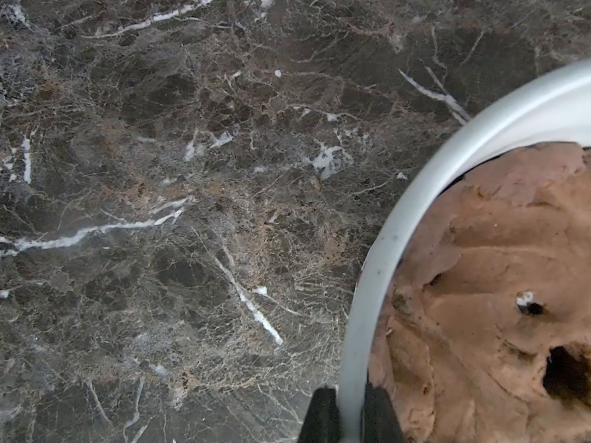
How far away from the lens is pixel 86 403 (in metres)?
0.296

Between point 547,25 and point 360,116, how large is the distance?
17.4 centimetres

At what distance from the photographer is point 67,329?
0.307 metres

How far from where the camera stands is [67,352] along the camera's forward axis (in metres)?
0.304

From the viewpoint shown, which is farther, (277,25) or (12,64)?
(12,64)

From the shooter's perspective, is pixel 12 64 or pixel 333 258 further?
pixel 12 64

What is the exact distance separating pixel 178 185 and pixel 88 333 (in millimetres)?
133

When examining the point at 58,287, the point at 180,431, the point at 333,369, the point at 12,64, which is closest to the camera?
the point at 333,369

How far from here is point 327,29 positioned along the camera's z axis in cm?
28.2

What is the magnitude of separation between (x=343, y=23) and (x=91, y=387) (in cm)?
35.1

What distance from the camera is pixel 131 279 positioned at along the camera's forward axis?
299 millimetres

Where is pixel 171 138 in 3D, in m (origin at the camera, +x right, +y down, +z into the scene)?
(-0.102, -0.067, 0.304)

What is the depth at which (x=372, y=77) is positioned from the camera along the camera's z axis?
26.9cm

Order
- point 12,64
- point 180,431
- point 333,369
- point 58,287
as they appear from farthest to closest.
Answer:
point 12,64 > point 58,287 > point 180,431 > point 333,369

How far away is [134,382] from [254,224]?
0.151 meters

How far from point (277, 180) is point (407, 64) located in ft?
0.472

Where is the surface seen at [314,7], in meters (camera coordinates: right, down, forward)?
(0.019, -0.178, 0.287)

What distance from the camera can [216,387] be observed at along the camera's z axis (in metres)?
0.273

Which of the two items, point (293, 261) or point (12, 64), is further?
point (12, 64)

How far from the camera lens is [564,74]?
82 mm

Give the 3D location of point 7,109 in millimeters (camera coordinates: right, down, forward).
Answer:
(-252, -95, 343)

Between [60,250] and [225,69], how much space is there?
0.200 meters

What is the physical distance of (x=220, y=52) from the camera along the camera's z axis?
0.303 meters
